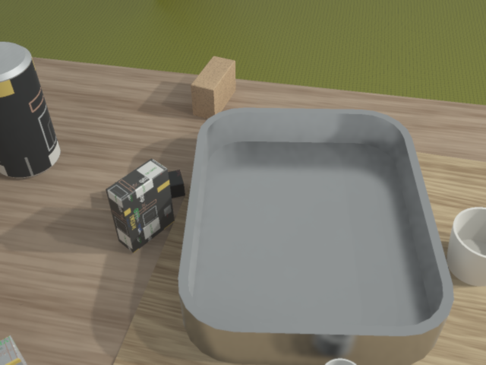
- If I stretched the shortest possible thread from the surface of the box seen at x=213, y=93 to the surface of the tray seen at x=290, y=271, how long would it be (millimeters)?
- 45 mm
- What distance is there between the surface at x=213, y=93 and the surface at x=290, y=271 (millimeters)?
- 228 mm
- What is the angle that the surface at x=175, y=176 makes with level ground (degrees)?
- 0°
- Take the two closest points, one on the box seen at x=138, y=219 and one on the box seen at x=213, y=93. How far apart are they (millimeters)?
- 146 mm
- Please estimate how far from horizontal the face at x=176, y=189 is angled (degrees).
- 90°
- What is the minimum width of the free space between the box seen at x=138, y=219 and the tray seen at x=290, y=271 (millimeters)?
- 18 mm
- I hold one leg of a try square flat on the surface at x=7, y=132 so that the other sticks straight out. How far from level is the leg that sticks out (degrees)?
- 0°
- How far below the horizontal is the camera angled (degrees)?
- 45°
